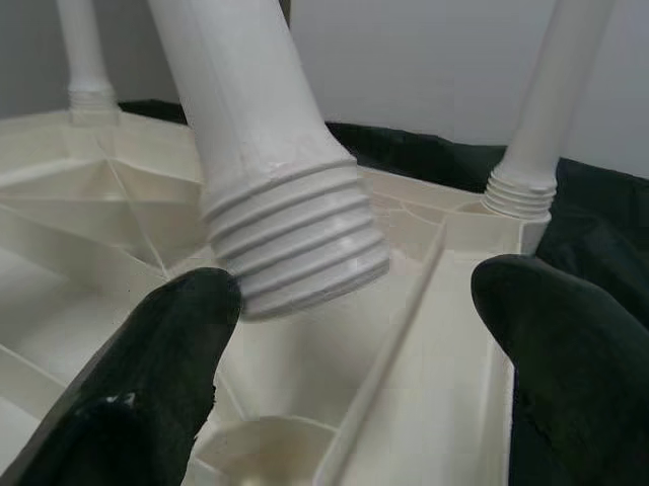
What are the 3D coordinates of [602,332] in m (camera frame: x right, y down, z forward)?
(0.044, 0.015, 0.065)

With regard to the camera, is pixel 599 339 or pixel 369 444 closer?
pixel 599 339

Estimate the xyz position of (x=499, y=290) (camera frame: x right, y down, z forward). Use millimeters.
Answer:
(38, 11, 88)

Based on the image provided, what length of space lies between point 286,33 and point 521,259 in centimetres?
8.7

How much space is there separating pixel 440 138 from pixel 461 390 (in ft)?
1.410

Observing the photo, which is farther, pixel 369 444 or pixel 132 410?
pixel 369 444

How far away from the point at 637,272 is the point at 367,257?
11.27 inches

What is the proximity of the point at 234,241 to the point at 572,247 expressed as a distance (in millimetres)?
311

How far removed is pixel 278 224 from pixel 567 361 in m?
0.063

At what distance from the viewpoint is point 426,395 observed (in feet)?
0.504

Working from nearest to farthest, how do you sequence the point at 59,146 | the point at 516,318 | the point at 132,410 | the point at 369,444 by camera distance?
the point at 132,410, the point at 516,318, the point at 369,444, the point at 59,146

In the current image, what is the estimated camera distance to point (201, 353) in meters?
0.074

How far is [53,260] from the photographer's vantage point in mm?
231

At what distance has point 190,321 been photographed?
0.073 meters

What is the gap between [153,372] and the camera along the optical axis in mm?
60

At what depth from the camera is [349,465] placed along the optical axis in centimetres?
12.6

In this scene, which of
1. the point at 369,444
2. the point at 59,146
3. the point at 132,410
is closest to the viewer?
the point at 132,410

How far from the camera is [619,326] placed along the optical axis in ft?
0.212

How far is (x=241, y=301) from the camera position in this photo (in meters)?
0.097

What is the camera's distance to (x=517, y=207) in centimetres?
26.9

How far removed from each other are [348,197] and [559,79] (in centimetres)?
22.3

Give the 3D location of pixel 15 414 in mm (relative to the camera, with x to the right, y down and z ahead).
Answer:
(-106, 60, 140)

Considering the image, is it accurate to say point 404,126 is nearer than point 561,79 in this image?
No
